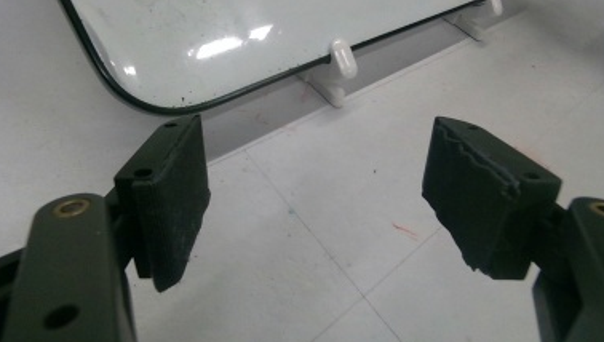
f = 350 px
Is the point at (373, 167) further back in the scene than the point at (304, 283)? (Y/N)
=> Y
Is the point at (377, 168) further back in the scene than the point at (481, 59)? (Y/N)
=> N
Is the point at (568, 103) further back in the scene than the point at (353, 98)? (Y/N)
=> Y
